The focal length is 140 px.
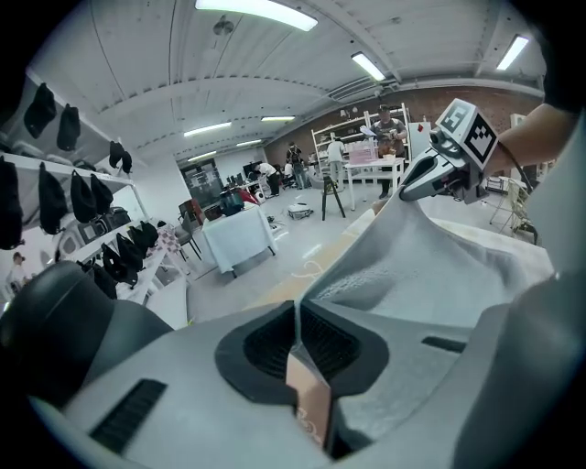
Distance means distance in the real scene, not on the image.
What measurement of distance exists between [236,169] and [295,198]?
316.2 centimetres

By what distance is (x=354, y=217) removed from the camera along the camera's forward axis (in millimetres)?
1958

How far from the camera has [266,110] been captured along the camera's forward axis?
2902 millimetres

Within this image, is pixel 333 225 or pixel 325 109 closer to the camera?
pixel 333 225

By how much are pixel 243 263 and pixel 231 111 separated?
3.413 metres

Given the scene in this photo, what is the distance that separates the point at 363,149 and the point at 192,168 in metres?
5.488

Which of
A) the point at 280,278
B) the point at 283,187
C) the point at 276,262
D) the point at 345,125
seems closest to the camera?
the point at 280,278

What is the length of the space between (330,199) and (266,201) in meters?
2.149

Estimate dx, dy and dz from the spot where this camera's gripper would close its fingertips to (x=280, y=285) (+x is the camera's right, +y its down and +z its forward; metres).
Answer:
(-0.034, 0.049, 0.154)

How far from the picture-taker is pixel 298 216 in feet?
7.840

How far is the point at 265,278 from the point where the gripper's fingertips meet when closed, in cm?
133.7

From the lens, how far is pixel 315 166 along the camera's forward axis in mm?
4406

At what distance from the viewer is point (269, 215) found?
9.726 ft

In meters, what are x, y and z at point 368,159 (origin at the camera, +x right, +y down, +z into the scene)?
(1.013, -1.003, 1.604)

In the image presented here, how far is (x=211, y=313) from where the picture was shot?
3.510 feet

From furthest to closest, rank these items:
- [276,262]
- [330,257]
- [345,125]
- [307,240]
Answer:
[345,125] > [307,240] > [276,262] > [330,257]

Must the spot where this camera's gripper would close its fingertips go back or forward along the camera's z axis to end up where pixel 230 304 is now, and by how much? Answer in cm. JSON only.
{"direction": "forward", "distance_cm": 102.9}

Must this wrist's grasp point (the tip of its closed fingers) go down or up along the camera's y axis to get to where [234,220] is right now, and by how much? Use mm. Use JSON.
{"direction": "up", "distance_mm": 184}

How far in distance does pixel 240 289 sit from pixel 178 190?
4063 mm

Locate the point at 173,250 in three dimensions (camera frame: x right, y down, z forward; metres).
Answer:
(-1.593, 0.222, 1.491)

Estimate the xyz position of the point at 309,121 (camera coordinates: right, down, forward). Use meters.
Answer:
(0.499, -3.629, 3.714)

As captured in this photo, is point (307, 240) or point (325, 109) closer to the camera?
point (307, 240)

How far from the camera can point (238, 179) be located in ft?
14.462

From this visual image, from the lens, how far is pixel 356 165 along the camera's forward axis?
1688 mm

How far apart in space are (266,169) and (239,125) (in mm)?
1618

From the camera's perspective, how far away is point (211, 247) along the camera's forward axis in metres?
1.197

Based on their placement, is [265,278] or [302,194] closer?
[265,278]
